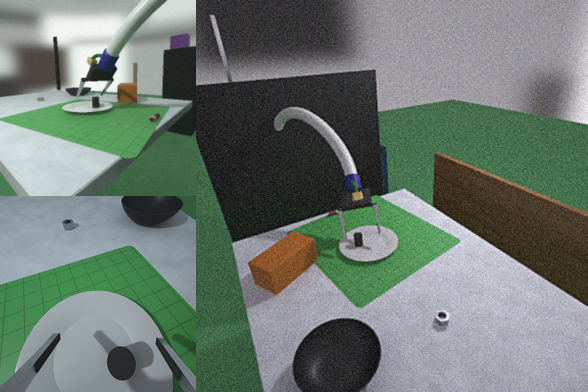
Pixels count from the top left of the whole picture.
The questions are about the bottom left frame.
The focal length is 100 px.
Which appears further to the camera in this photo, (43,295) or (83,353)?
(43,295)

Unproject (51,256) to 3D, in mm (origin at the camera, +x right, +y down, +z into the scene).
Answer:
(-115, -94, 269)

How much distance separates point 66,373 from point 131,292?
0.157m

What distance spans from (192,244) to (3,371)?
1.474 ft

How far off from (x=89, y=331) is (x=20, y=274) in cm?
20.7

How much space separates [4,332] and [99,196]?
0.586 m

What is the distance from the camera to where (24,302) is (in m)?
0.203

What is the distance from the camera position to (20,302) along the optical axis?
20.5 cm

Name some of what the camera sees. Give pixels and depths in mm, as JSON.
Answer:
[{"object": "cylinder", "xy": [121, 363], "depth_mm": 101}, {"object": "bowl", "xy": [151, 208], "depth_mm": 347}, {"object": "nut", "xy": [68, 225], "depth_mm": 317}, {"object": "plate", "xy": [92, 345], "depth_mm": 150}]

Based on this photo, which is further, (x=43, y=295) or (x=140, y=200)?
(x=140, y=200)

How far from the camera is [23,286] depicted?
22.4 cm

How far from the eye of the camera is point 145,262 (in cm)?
23.1

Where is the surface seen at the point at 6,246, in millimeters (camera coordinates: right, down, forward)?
(-249, -130, 306)

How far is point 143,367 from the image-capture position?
126 millimetres

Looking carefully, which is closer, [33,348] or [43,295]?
[33,348]

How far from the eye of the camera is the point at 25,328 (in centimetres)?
17.8

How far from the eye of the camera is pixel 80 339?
0.510ft

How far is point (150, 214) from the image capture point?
252 mm
